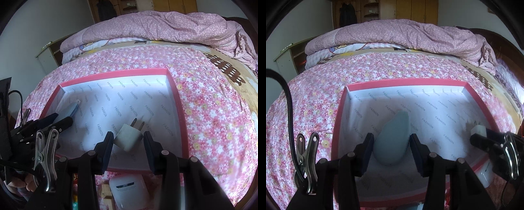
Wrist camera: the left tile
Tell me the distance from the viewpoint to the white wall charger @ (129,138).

110 millimeters

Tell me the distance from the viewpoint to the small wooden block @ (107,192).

92 millimeters

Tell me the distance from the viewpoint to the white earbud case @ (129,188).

87 millimeters

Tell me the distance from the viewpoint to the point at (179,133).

131 millimeters

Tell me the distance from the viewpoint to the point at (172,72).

195 millimeters

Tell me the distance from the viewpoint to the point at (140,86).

198 millimeters

